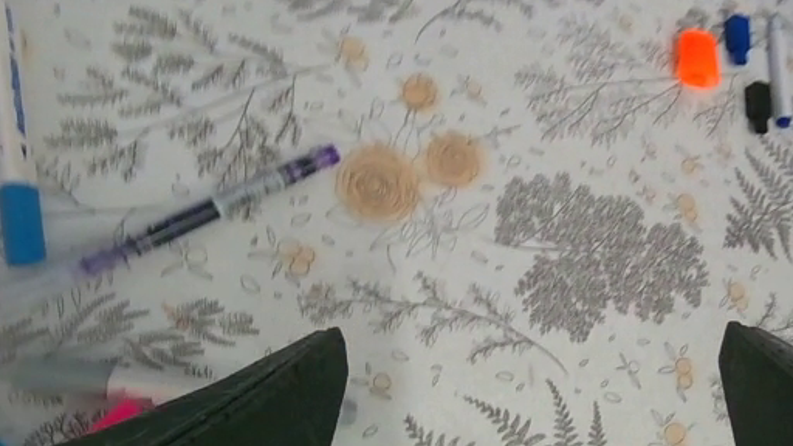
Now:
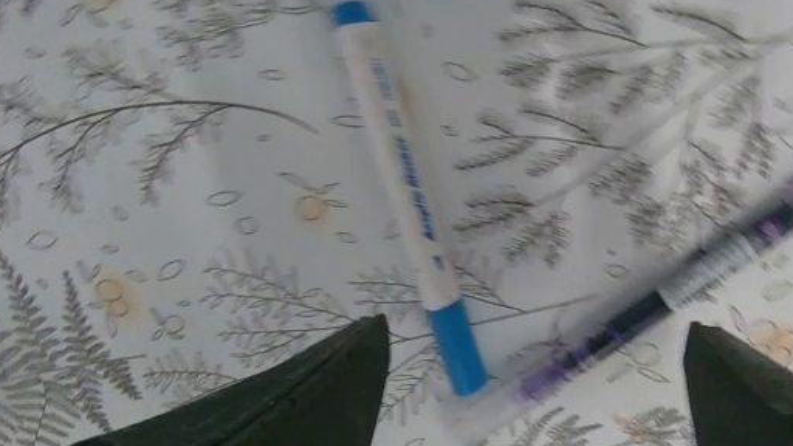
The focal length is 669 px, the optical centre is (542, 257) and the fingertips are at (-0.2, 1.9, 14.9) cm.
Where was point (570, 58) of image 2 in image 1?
[165, 49]
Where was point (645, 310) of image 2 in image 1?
[198, 210]
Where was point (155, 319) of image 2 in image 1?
out of view
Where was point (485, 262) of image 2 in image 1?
[67, 168]
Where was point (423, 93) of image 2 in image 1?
[42, 46]
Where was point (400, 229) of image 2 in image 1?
out of view
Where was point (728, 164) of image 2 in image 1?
[271, 133]
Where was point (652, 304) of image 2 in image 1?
[205, 207]
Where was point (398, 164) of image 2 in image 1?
[8, 72]
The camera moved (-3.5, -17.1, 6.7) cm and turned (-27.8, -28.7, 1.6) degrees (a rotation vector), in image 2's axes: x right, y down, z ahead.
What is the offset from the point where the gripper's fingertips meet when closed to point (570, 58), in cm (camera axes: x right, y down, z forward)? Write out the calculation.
In image 1: (165, 49)
Lens distortion: small
Without the rotation = (165, 49) rotated by (27.8, 28.7, -1.6) degrees = (478, -327)
Shift in y = -327 − 58 = -385 px
Pixels from centre = -327 − 257 = -584 px
Depth = (focal length × move down − pixels from centre × move ahead) / shift = (669 × (-17.1) − (-584) × 6.7) / (-385) = (-11439.9 − (-3912.8)) / (-385) = -7527.1 / (-385) = 19.6 cm
Right of the camera = (x − centre x) × depth / focal length = (570 − 542) × 19.6 / 669 = 0.8 cm
Down from the camera = (y − centre y) × depth / focal length = (58 − 257) × 19.6 / 669 = -5.8 cm
From the fingertips = (right, down, depth) − fingertips = (0.8, -5.8, 19.6) − (-0.2, 1.9, 14.9) = (1.0, -7.7, 4.7) cm
Between the fingers? no
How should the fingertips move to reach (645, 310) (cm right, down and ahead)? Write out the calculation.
In image 1: (198, 210)
Lens distortion: small
Without the rotation = (198, 210) rotated by (27.8, 28.7, -1.6) degrees = (537, -129)
Shift in y = -129 − 310 = -439 px
Pixels from centre = -129 − 257 = -386 px
Depth = (focal length × move down − pixels from centre × move ahead) / shift = (669 × (-17.1) − (-386) × 6.7) / (-439) = (-11439.9 − (-2586.2)) / (-439) = -8853.7 / (-439) = 20.2 cm
Right of the camera = (x − centre x) × depth / focal length = (645 − 542) × 20.2 / 669 = 3.1 cm
Down from the camera = (y − centre y) × depth / focal length = (310 − 257) × 20.2 / 669 = 1.6 cm
From the fingertips = (right, down, depth) − fingertips = (3.1, 1.6, 20.2) − (-0.2, 1.9, 14.9) = (3.3, -0.3, 5.3) cm
Between the fingers? no
